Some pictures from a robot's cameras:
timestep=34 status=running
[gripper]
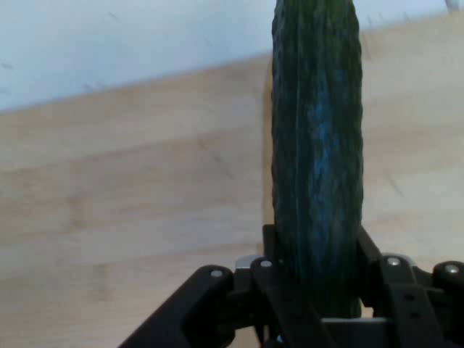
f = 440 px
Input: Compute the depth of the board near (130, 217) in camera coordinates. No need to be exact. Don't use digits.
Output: two hundred ninety-five millimetres
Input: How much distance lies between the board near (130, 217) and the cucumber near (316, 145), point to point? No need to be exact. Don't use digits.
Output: one hundred eighty-two millimetres
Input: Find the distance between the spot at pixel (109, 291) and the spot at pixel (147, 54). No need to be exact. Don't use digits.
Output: one hundred sixty-five millimetres
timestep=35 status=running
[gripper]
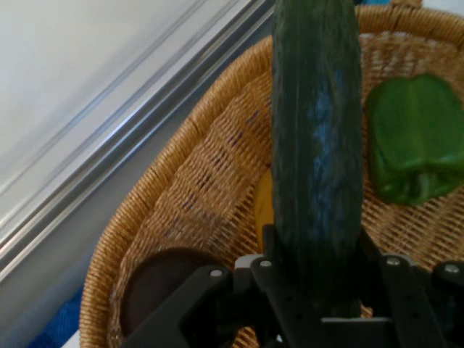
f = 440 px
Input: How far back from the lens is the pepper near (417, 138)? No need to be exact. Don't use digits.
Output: two hundred eighty-four millimetres
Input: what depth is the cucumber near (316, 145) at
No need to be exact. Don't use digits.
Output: one hundred forty-three millimetres
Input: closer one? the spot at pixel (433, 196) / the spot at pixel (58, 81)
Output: the spot at pixel (433, 196)
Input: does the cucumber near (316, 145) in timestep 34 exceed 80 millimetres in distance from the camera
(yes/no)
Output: yes
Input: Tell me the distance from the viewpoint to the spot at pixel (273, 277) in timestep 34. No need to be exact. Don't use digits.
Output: one hundred twenty-nine millimetres
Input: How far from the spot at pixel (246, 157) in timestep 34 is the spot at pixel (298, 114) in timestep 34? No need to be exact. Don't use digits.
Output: one hundred thirty-nine millimetres
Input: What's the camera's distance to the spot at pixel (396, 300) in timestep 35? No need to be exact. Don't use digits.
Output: one hundred nine millimetres
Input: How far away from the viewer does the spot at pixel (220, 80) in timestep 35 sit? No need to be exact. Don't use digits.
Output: three hundred six millimetres
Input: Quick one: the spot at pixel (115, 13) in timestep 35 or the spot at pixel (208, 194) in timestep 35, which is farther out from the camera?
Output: the spot at pixel (115, 13) in timestep 35
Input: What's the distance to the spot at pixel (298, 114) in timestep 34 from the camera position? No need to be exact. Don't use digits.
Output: one hundred forty-eight millimetres
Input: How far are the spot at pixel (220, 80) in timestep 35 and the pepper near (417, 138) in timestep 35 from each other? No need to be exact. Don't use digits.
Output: one hundred thirty-six millimetres
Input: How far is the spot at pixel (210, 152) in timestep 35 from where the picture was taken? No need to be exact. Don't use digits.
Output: three hundred nineteen millimetres
